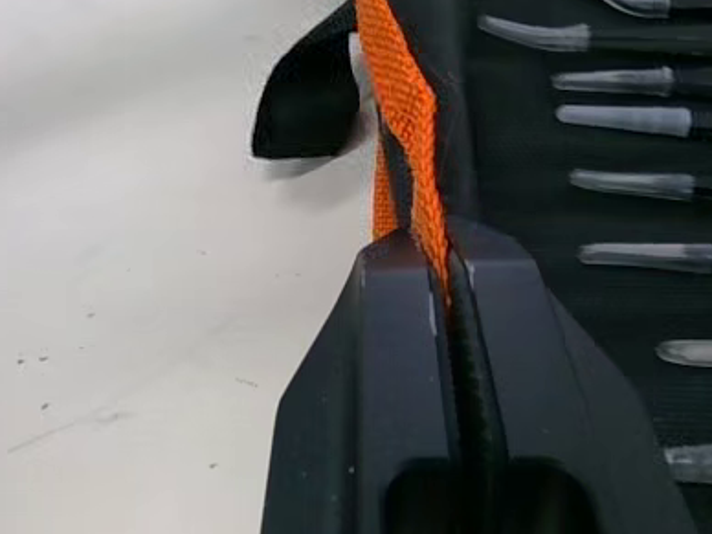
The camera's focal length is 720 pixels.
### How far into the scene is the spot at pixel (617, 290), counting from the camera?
about 13.6 cm

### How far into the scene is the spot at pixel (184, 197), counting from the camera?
about 16.4 cm

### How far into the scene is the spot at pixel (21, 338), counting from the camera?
about 14.7 cm

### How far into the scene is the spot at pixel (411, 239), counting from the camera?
about 8.8 cm

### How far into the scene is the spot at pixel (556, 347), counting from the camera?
about 6.9 cm

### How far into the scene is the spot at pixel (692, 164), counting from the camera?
about 14.7 cm

